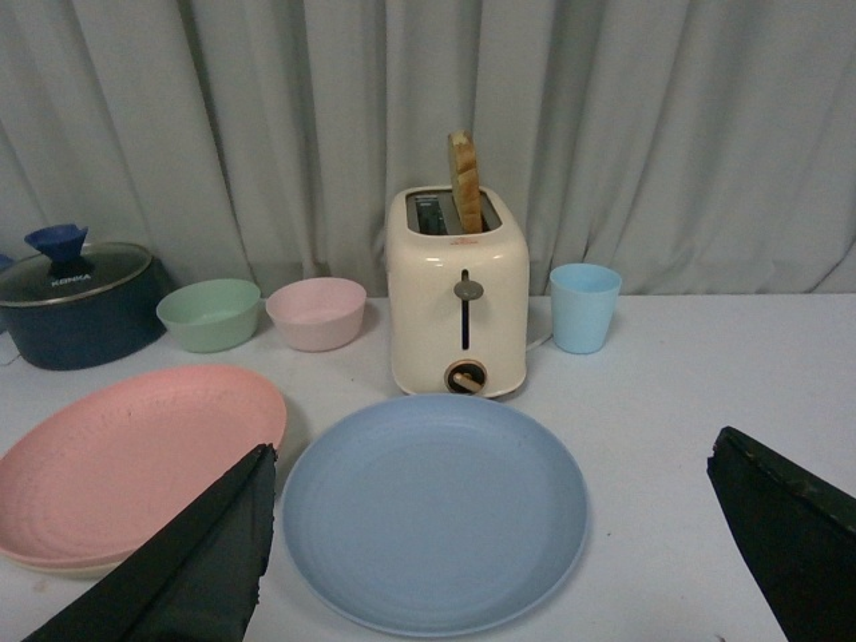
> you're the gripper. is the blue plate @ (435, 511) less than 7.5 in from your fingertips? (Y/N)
N
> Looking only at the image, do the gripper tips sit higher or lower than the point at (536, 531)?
higher
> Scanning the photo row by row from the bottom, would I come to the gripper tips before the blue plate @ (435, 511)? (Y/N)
N
